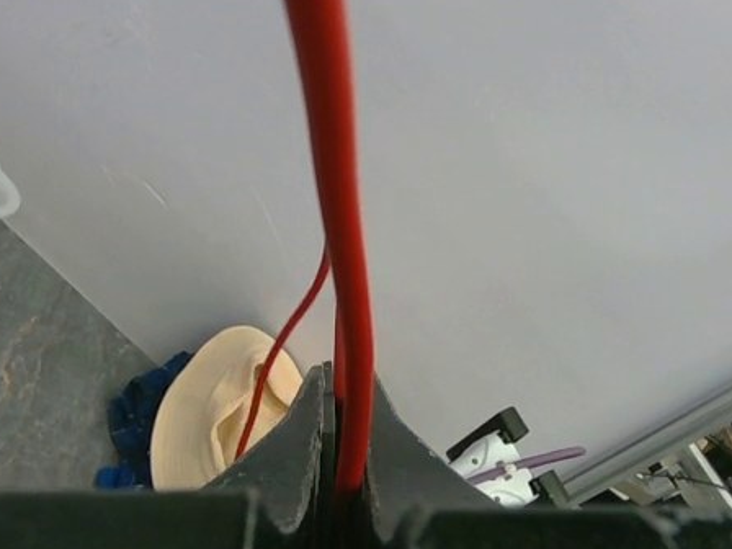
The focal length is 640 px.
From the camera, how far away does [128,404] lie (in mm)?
752

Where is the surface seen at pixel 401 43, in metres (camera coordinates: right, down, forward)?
(0.038, -0.249, 0.698)

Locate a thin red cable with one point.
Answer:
(339, 195)

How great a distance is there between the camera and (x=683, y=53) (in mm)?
646

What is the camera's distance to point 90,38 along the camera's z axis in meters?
0.77

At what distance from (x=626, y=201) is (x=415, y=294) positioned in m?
0.26

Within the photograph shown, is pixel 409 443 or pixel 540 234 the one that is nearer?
pixel 409 443

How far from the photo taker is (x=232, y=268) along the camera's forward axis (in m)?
0.84

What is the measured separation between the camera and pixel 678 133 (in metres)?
0.67

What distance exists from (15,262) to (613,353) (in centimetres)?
75.8

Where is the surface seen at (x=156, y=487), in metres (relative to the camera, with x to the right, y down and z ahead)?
(-0.230, 0.234, 0.685)

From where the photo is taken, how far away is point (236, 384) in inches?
28.96

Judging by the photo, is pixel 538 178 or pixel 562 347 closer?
pixel 538 178

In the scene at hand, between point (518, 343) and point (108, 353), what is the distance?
1.729 feet

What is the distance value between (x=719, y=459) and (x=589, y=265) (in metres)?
0.51

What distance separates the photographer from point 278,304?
84.6 cm

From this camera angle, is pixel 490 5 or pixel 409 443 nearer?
pixel 409 443

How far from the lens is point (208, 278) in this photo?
0.85 meters
